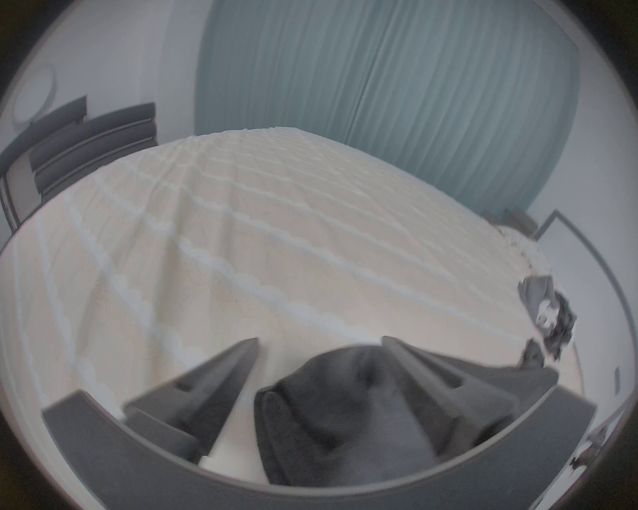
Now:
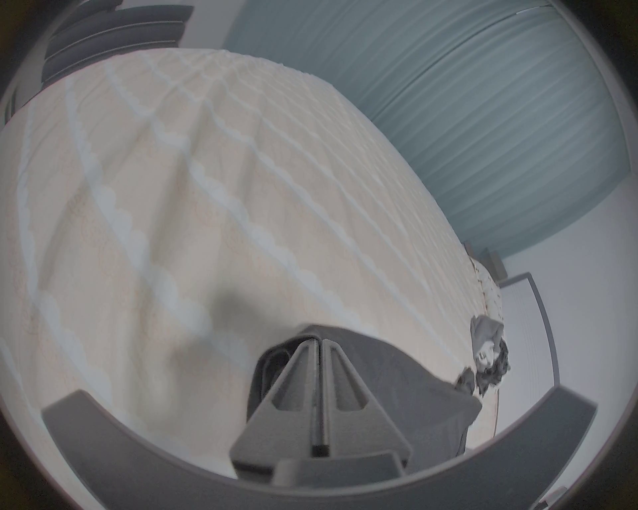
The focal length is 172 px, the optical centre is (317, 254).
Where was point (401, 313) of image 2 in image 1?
[422, 313]
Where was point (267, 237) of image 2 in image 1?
[252, 281]
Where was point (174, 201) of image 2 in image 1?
[171, 273]
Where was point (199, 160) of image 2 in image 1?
[186, 236]
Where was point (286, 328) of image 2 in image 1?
[283, 358]
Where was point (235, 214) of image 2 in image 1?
[221, 270]
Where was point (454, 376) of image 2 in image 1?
[516, 355]
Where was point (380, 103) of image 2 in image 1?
[346, 124]
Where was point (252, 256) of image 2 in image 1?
[240, 301]
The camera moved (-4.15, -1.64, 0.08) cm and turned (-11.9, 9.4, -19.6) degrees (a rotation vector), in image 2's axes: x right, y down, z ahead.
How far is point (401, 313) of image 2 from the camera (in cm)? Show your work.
Same point in image 1: (422, 313)
Lens distortion: too large to triangulate
Depth ≈ 20.9 cm
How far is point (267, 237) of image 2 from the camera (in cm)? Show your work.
Same point in image 1: (252, 281)
Lens distortion: small
With the camera's turn undone = (252, 281) rotated by (11.9, -9.4, 19.6) degrees = (218, 216)
Shift in x = 218 − 267 = -49 px
Pixels from centre = 218 − 317 = -99 px
Depth = (focal length × move right − pixels from centre × move ahead) / shift = (172 × (-4.15) − (-99) × 0.08) / (-49) = (-713.8 − (-7.92)) / (-49) = -705.88 / (-49) = 14.4 cm
